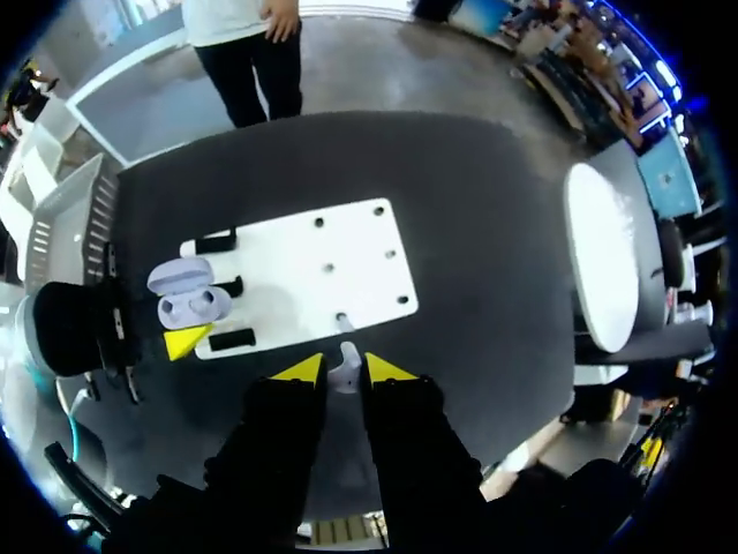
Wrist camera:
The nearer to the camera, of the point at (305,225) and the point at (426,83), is the point at (305,225).
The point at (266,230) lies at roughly 29.5 centimeters from the camera.
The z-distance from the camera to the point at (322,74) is 120.4 centimeters.
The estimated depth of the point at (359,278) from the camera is 30.0 centimeters.
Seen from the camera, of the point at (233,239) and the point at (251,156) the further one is the point at (251,156).
